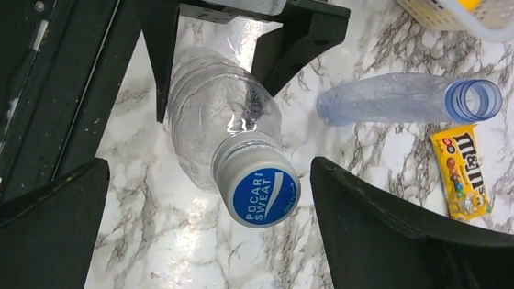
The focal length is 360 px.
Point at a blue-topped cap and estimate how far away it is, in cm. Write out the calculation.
Position in the image: (262, 194)
Endpoints: (235, 134), (276, 223)
Apparent span = √((276 - 235)² + (223 - 134)²) = 98 px
Physical span ≈ 3.9 cm
Distance from the camera = focal length × physical span / apparent span = 360 × 3.9 / 98 = 14.3 cm
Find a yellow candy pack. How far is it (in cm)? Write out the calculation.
Position in the image: (461, 170)
Endpoints: (442, 177), (480, 169)
Apparent span = √((480 - 442)² + (177 - 169)²) = 39 px
Physical span ≈ 4.9 cm
Distance from the camera = focal length × physical span / apparent span = 360 × 4.9 / 39 = 45.2 cm
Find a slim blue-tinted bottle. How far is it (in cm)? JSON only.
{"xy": [404, 99], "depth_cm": 30.7}
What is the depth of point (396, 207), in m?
0.090
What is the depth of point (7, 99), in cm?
39.8
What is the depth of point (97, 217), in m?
0.137
